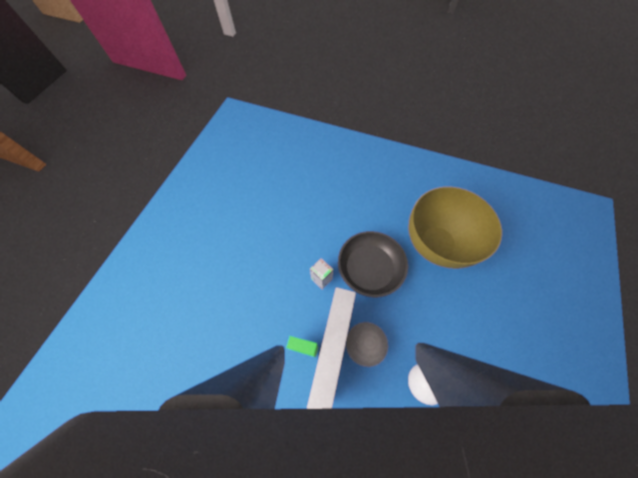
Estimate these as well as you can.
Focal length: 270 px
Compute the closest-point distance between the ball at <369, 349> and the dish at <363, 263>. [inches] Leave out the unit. 1.7
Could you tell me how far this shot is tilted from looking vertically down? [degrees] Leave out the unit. 25
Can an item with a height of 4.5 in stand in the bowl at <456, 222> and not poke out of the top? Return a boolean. False
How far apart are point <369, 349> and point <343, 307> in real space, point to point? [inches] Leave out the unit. 3.4
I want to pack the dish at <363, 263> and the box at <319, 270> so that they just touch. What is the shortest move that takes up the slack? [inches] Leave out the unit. 0.5
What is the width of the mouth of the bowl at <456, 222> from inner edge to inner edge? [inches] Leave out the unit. 5.8
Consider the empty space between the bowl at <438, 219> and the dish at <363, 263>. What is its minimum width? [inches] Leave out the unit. 0.8
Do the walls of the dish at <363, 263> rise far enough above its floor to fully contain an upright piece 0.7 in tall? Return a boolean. True
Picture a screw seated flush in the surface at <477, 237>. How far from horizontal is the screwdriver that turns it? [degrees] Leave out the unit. 34
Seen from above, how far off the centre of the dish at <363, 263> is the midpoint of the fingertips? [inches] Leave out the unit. 7.1
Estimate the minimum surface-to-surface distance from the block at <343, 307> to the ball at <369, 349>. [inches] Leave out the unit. 0.2
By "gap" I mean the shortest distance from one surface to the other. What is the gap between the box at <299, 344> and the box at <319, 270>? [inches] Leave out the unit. 3.9
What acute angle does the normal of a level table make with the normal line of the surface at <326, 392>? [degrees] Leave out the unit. 0
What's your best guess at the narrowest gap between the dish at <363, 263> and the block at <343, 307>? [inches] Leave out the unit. 1.1
